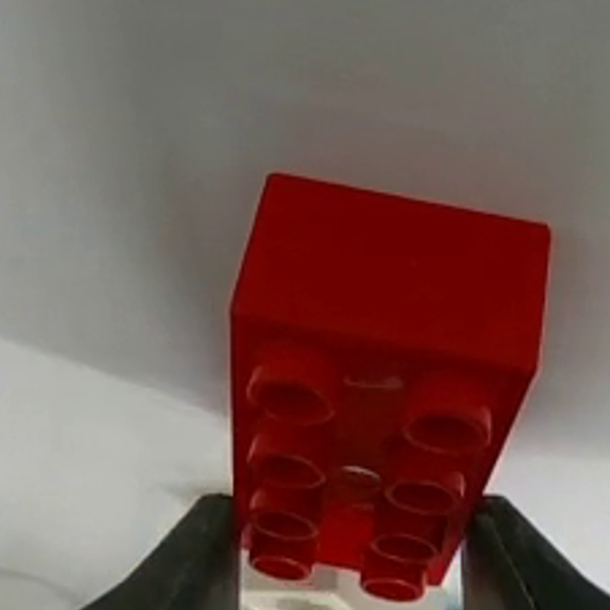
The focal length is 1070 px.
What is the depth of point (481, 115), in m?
0.103
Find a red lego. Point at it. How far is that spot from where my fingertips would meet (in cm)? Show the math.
Where the fingertips would meet: at (352, 513), depth ~ 14.9 cm
Red lego: at (386, 310), depth ~ 10.7 cm
Forward = object depth - fingertip depth = 10.7 - 14.9 = -4.2 cm
Right of the fingertips ~ 0.4 cm
Down from the fingertips ~ -2.6 cm
Straight-line distance = sqrt(forward**2 + right**2 + down**2) = sqrt((-4.2)**2 + 0.4**2 + (-2.6)**2) = 5.0 cm
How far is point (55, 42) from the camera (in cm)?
10.4
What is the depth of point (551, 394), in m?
0.143
